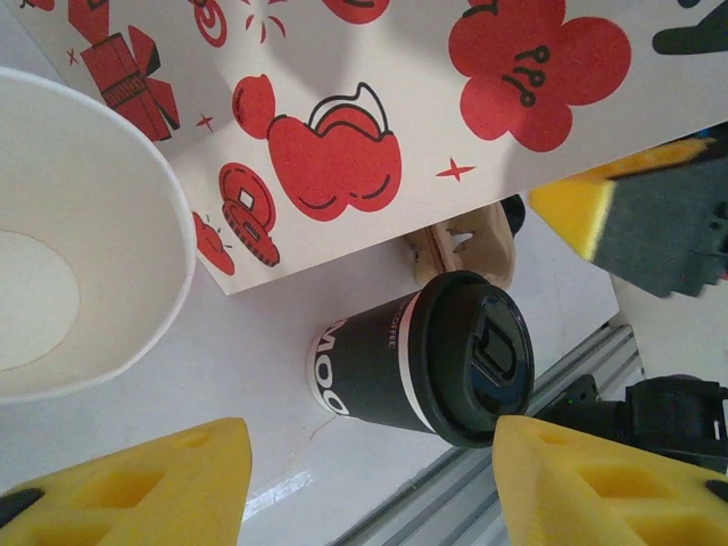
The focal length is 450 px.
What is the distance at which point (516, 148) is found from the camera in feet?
0.42

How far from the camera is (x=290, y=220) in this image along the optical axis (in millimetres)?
197

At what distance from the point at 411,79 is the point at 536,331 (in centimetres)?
42.1

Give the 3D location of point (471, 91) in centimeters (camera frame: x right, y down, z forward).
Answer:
(3.1, -5.2, 12.8)

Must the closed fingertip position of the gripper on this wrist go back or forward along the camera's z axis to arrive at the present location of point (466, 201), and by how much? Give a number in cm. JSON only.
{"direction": "forward", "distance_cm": 5.3}

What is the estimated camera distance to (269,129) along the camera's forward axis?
0.573ft

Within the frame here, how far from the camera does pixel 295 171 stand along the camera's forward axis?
180 millimetres

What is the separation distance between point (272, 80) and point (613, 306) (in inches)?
26.01

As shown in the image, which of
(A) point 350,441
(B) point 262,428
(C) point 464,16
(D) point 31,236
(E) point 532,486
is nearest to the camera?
(E) point 532,486

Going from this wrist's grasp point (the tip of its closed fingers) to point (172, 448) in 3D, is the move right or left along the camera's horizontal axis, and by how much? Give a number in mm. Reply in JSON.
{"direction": "left", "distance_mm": 34}

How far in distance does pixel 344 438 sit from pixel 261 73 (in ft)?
0.74

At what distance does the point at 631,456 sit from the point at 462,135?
3.83 inches

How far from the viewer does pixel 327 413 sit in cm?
29.0

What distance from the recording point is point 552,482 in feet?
0.22

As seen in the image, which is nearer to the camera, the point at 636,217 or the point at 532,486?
the point at 532,486

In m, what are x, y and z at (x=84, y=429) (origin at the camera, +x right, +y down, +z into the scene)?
(-0.127, 0.071, 0.200)

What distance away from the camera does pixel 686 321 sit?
659 mm

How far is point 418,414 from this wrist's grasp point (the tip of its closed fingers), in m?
0.12

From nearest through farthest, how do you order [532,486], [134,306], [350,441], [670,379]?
[532,486] → [134,306] → [350,441] → [670,379]

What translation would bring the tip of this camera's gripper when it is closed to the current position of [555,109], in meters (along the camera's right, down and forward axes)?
(0.049, -0.078, 0.025)

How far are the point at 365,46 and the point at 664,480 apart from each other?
0.13 meters

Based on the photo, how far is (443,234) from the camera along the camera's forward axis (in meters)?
0.33

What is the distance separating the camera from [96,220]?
16.8cm

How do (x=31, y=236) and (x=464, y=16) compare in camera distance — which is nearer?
(x=464, y=16)

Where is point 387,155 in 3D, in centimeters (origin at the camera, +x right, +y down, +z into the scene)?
(0.8, -4.0, 15.4)

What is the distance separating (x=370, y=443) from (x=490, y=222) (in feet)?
0.68

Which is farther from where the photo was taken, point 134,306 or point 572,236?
point 572,236
